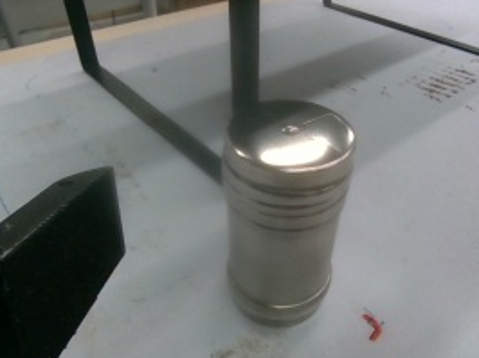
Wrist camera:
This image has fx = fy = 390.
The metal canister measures 3.5 cm across.
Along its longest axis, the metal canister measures 8.4 cm.
